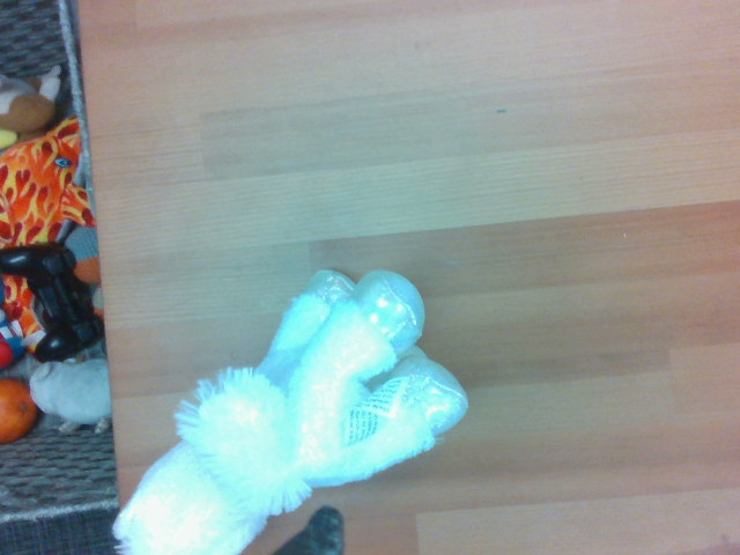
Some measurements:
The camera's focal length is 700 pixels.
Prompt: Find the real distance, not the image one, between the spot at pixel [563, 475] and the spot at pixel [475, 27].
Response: 24.6 centimetres.

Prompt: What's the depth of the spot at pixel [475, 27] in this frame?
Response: 38.7 centimetres.

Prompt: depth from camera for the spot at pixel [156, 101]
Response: 39.0 centimetres.

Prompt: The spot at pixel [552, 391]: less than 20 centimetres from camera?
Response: Nope.

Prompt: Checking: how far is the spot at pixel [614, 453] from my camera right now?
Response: 37.2 centimetres.

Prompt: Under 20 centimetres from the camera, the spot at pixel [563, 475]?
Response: Nope.

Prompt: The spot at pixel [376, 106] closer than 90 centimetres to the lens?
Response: Yep.

